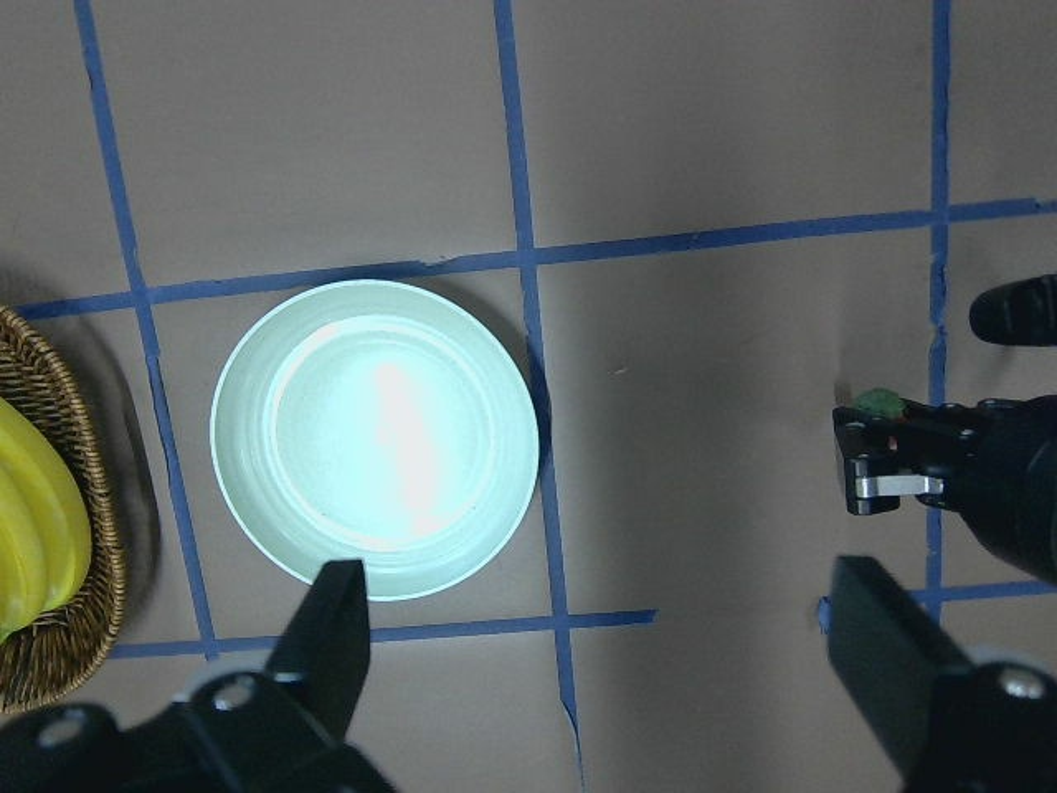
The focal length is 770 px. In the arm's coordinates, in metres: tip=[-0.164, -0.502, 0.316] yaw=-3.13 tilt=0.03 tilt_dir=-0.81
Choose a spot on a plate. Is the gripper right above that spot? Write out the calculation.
Plate: pixel (375, 436)
Spot straight below the gripper: (584, 364)
Error right in the picture ≈ -0.129 m
Error up in the picture ≈ -0.043 m
Picture right, in the arm's axes = (cos(yaw), sin(yaw)) = (cos(-3.13), sin(-3.13)) = (-1.000, -0.012)
Picture up, in the arm's axes = (-sin(yaw), cos(yaw)) = (0.012, -1.000)
Move = error right × picture right + error up × picture up = -0.129 × (-1.000, -0.012) + (-0.043) × (0.012, -1.000) = (0.128, 0.045) m
New position = tip + move = (-0.164, -0.502) + (0.128, 0.045) = (-0.036, -0.457) m
Length of the move = √(0.128² + 0.045²) = 0.136 m
Lined up (within 0.02 m)? 0.136 ≥ 0.02, so no
